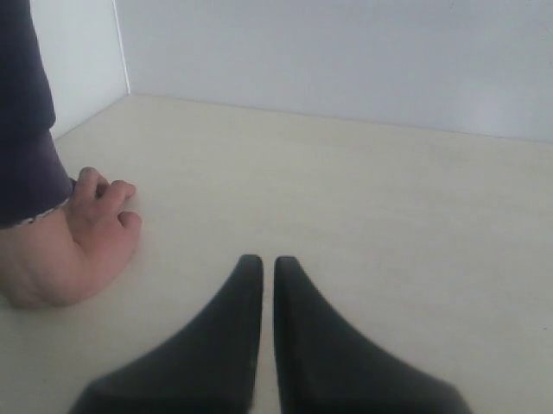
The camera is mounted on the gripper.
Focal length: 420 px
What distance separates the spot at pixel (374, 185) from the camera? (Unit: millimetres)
518 millimetres.
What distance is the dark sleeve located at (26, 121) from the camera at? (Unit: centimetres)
27.4 centimetres.
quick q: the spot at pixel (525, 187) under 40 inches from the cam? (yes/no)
Yes.
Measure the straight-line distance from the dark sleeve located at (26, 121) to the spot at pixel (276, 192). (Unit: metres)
0.281 metres.
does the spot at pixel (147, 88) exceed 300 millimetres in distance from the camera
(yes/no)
Yes.
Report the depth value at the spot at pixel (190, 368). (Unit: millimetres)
61 millimetres.
